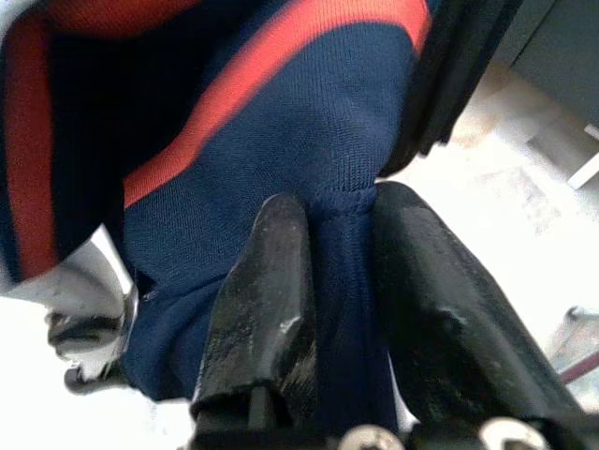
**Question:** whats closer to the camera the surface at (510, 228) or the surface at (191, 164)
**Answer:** It's the surface at (191, 164).

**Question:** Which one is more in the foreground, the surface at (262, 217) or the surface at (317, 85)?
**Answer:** It's the surface at (262, 217).

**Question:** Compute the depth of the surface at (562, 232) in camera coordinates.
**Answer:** The surface at (562, 232) sits about 96.5 cm away.

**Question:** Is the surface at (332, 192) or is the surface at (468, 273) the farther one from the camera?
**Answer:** The surface at (332, 192), I'd say.

